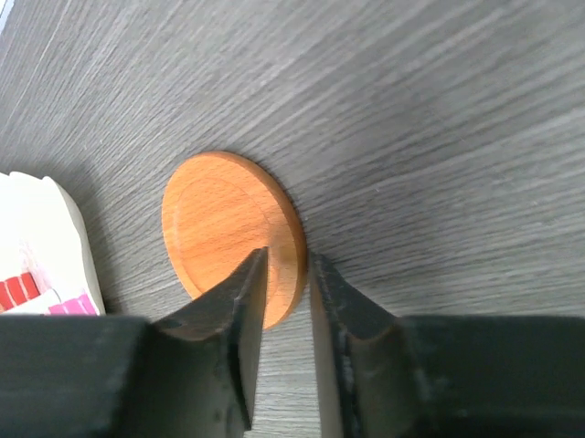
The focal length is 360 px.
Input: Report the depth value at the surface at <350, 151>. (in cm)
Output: 13
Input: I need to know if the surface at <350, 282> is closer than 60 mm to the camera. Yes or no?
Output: no
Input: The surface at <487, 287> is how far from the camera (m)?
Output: 0.12
